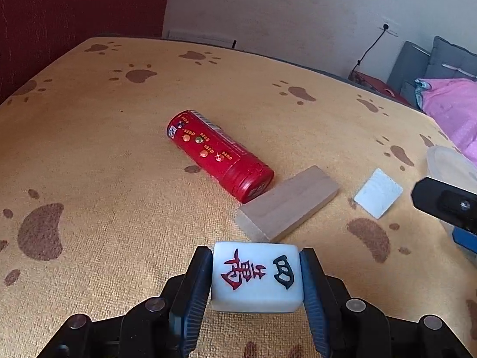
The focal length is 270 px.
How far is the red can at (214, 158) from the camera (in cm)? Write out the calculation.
True size ≈ 2.9 cm
Opposite edges: (205, 170), (231, 138)
Apparent size = √((231 − 205)² + (170 − 138)²) = 41 px
Distance = focal length × true size ÷ apparent size = 270 × 2.9 ÷ 41 = 19.1 cm
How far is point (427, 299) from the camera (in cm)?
16.7
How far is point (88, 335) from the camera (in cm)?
5.8
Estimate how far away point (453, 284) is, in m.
0.18
